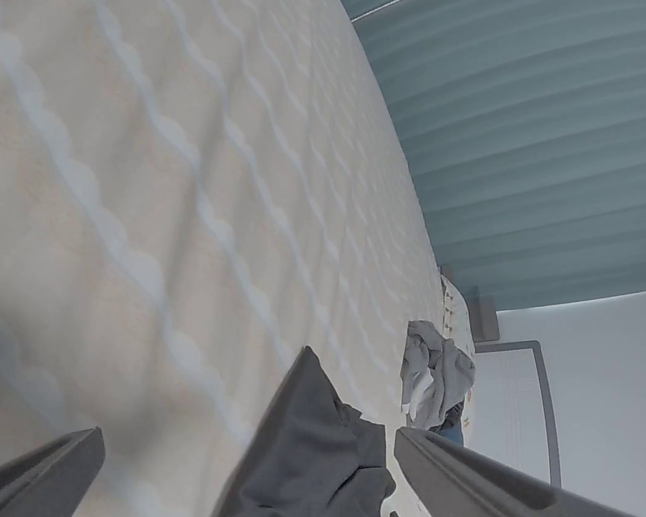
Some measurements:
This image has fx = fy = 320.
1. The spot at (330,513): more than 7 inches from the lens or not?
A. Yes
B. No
A
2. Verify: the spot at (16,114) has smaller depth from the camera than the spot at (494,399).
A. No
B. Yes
B
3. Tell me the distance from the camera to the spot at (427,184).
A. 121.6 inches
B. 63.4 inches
B
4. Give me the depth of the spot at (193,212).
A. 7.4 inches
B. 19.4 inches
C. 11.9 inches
A
